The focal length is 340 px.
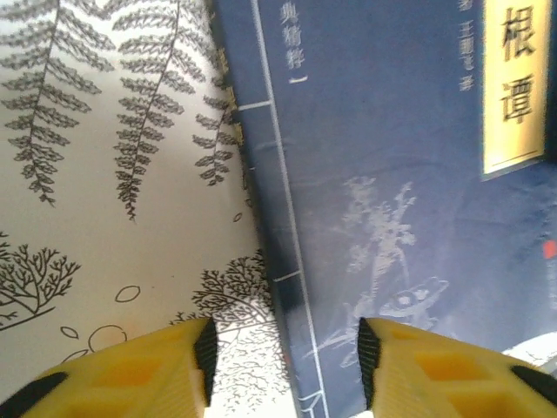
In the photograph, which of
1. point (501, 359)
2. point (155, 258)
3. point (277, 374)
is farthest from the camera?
point (277, 374)

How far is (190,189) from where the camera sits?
91mm

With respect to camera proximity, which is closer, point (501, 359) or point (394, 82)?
point (501, 359)

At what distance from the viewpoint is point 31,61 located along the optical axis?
0.070 meters

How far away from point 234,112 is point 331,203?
0.128ft

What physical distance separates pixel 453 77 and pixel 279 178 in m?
0.066

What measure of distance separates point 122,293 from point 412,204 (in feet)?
0.310

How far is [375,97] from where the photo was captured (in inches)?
3.93

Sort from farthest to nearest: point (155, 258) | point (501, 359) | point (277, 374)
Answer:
1. point (277, 374)
2. point (155, 258)
3. point (501, 359)

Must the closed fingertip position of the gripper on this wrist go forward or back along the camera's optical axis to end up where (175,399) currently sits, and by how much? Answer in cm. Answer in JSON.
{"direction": "back", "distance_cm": 2.7}

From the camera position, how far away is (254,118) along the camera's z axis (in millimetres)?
87

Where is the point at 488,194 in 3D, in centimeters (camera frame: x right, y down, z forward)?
(7.8, -0.6, 12.7)

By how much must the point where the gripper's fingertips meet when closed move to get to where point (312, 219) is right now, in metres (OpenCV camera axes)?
(0.008, -0.031, 0.008)

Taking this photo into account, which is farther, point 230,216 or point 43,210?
point 230,216

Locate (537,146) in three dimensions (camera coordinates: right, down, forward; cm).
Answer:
(10.1, -2.5, 13.2)

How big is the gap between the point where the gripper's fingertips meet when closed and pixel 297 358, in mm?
25

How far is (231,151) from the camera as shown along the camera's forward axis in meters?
0.093

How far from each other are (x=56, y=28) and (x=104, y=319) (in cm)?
6.9

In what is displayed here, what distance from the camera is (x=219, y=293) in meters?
0.102

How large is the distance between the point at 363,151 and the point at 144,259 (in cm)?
7.0

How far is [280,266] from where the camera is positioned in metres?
0.102

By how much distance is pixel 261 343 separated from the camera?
11.4cm

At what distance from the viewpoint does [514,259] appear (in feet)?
0.467

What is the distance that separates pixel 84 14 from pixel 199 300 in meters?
0.076

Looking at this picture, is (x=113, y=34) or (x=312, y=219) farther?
(x=312, y=219)

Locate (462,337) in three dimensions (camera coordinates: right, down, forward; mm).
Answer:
(77, 54, 143)

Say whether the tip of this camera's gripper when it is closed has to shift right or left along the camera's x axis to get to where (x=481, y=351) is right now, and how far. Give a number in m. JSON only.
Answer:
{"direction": "right", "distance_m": 0.040}
